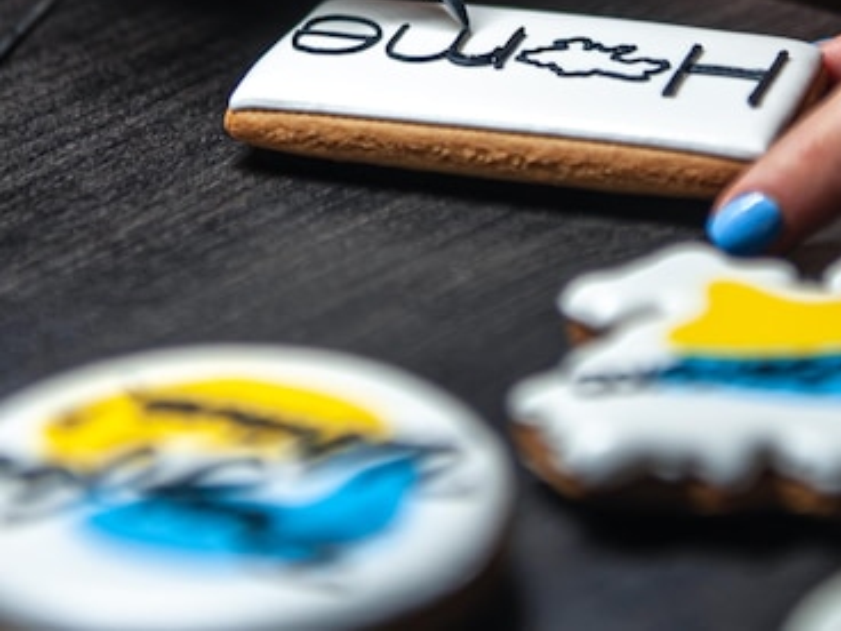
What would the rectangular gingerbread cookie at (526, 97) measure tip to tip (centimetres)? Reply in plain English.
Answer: I'd guess 9.3 centimetres.
